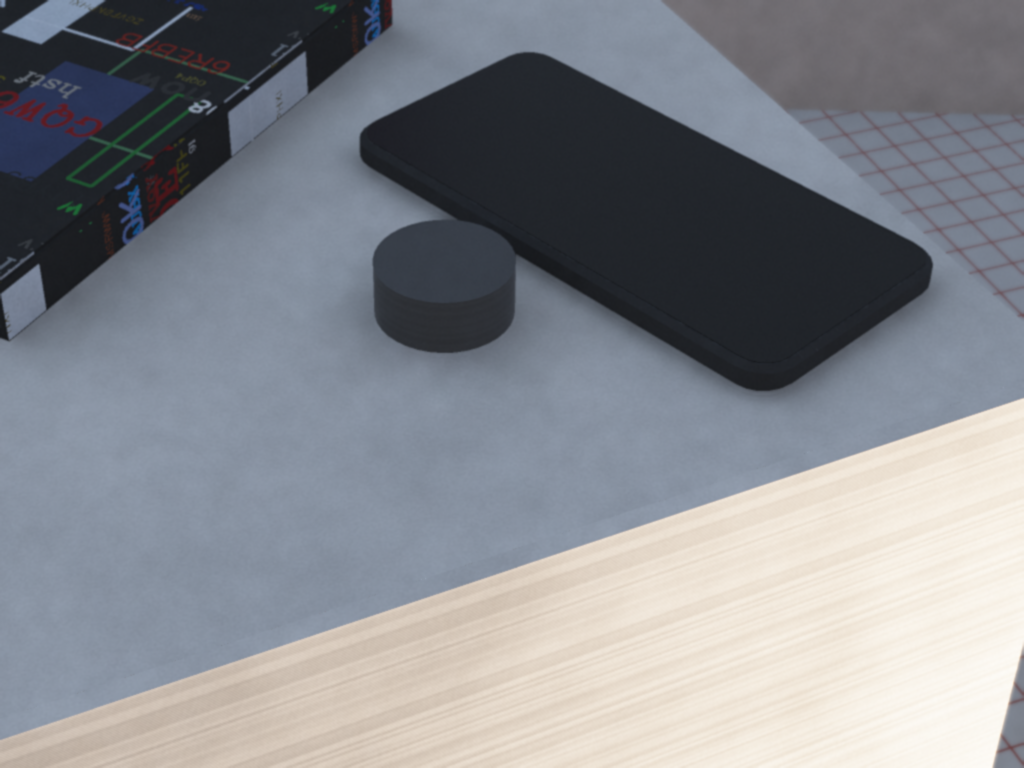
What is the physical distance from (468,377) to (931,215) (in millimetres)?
2621

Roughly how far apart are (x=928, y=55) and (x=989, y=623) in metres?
2.759

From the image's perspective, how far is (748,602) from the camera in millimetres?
474

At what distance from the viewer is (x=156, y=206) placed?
527 millimetres

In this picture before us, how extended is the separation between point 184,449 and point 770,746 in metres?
0.169

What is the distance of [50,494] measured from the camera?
0.445m

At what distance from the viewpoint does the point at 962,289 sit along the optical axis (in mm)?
511

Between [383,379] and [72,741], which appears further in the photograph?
[383,379]

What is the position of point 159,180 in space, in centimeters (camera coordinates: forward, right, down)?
(52.4, -9.1, -5.3)

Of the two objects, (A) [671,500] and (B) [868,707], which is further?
(B) [868,707]

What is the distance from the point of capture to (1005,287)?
2872mm

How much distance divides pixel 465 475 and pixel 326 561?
0.133 ft

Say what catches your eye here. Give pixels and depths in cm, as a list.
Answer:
- phone (651, 218): 51.9 cm

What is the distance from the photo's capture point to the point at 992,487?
492 mm

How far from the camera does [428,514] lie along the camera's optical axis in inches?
17.42

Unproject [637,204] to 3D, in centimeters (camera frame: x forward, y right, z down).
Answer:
(52.4, 3.2, -4.6)

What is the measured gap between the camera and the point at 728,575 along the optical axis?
46.4 centimetres

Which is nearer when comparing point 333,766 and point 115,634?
point 115,634
